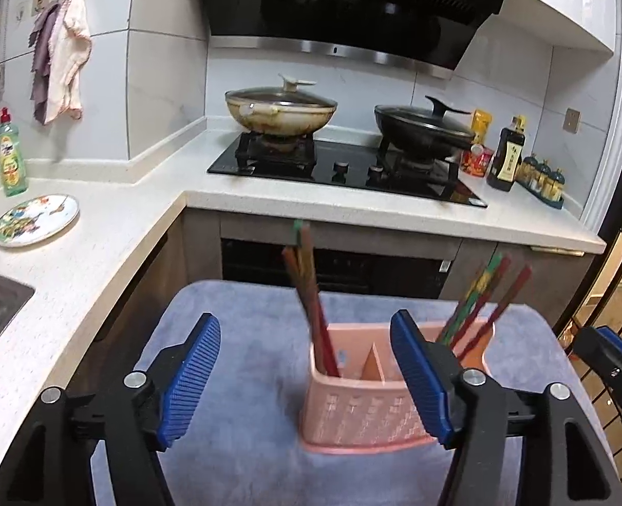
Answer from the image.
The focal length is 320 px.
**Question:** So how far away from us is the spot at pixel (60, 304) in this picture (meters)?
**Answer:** 0.316 m

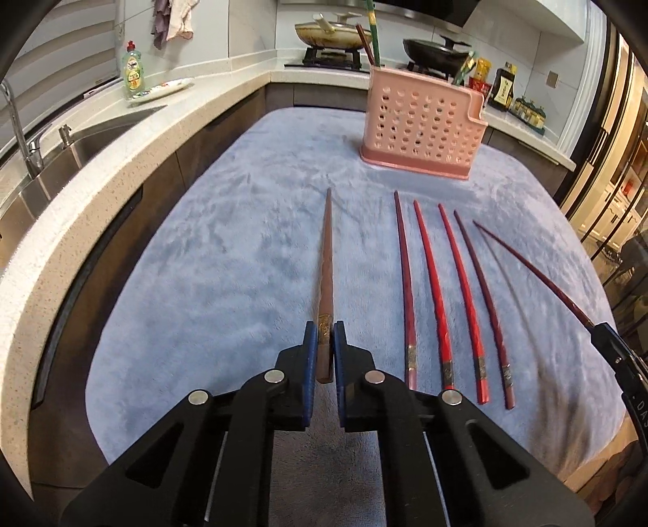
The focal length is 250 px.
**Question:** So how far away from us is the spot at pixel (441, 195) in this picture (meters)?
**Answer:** 0.309 m

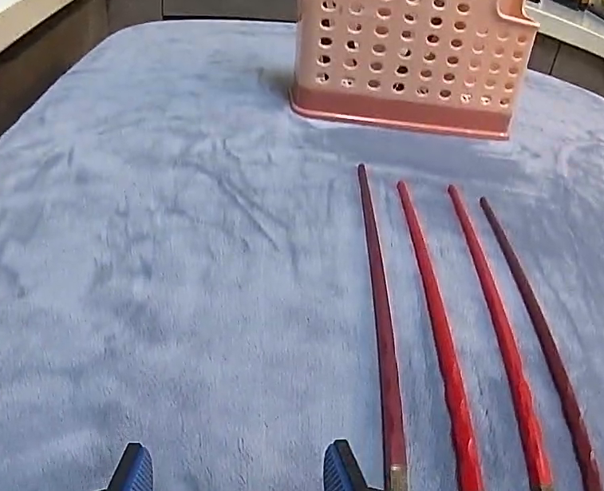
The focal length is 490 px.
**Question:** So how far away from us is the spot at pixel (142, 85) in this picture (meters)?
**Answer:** 0.391 m

